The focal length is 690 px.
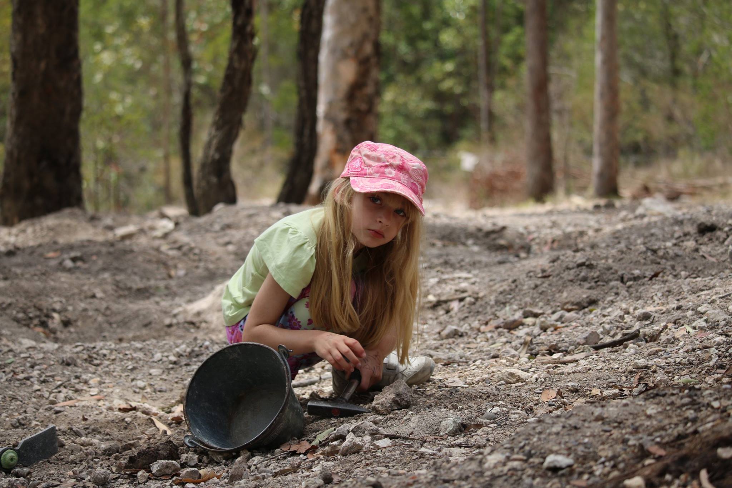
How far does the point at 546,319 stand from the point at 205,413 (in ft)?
6.14

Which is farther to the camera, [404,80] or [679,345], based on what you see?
[404,80]

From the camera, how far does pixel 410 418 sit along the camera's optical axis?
2348mm

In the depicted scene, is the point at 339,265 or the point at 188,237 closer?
the point at 339,265

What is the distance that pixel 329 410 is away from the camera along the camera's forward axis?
8.55 ft

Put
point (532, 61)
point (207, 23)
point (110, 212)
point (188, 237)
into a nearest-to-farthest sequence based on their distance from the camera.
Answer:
point (188, 237), point (110, 212), point (532, 61), point (207, 23)

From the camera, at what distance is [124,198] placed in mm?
16375

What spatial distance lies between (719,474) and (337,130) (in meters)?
7.35

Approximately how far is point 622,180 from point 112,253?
9.12m

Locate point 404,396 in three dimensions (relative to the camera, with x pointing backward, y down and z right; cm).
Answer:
(-252, 56, 14)

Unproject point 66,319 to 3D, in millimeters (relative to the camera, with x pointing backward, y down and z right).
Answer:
(-4523, 492, -1957)

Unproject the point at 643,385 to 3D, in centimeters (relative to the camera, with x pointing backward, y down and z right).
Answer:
(-227, 46, 91)

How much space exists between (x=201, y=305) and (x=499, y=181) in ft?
26.6

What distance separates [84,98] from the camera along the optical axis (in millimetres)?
12633

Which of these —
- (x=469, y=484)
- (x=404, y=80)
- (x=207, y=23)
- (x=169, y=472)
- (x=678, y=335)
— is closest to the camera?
(x=469, y=484)

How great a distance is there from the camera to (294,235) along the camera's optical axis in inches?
99.7

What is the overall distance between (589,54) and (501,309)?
44.2ft

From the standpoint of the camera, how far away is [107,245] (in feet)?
20.2

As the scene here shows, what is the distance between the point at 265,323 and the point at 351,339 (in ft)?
1.18

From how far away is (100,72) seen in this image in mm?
15008

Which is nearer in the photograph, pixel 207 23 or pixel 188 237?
pixel 188 237

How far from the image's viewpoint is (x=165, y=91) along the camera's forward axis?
1689cm

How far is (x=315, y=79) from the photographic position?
7938 mm
